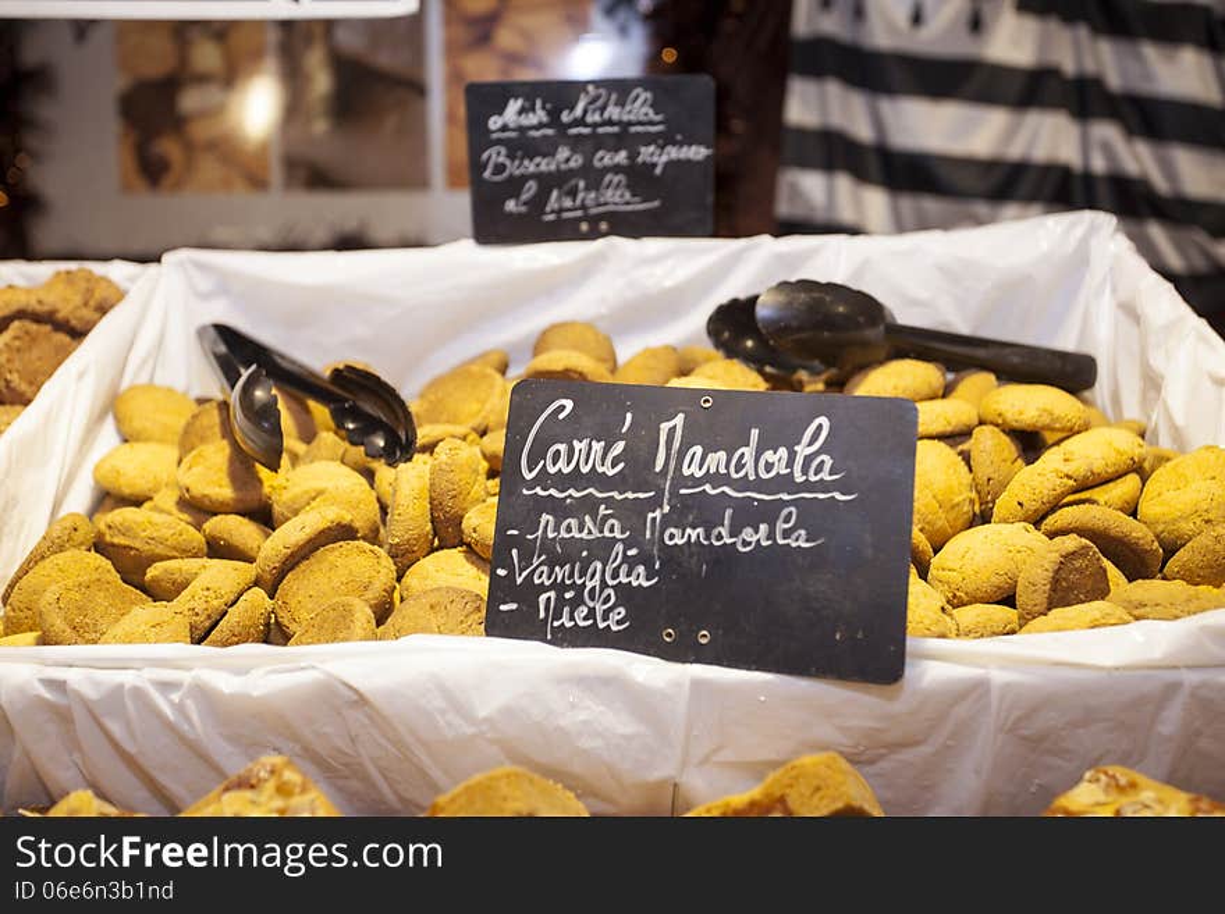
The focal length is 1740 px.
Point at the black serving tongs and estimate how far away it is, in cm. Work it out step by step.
Location: (870, 338)
Opposite edges: (712, 316), (1096, 369)
Size in the image = sqrt((1096 - 712)**2 + (369 - 316)**2) = 388 px
Real size ~ 18.2 cm
Depth = focal length * real size / size in the image = 1740 * 18.2 / 388 = 81.6 cm
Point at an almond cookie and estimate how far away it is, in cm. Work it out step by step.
Location: (802, 792)
Opposite edges: (685, 814), (867, 785)
Size in the image = sqrt((867 - 685)**2 + (814 - 785)**2) = 184 px
Real size ~ 6.0 cm
Depth = focal length * real size / size in the image = 1740 * 6.0 / 184 = 56.7 cm
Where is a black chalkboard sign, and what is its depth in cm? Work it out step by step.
Location: (707, 526)
Opposite edges: (499, 505), (908, 547)
Size in the image = sqrt((908 - 499)**2 + (547 - 505)**2) = 411 px
Real size ~ 14.9 cm
Depth = focal length * real size / size in the image = 1740 * 14.9 / 411 = 63.1 cm
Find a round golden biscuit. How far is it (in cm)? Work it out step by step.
Location: (1068, 472)
Opposite edges: (991, 512), (1136, 437)
Size in the image = sqrt((1136 - 991)**2 + (512 - 437)**2) = 163 px
Real size ~ 6.7 cm
Depth = focal length * real size / size in the image = 1740 * 6.7 / 163 = 71.5 cm
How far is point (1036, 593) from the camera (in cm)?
65.3
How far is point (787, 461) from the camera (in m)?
0.630
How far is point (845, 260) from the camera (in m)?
0.904
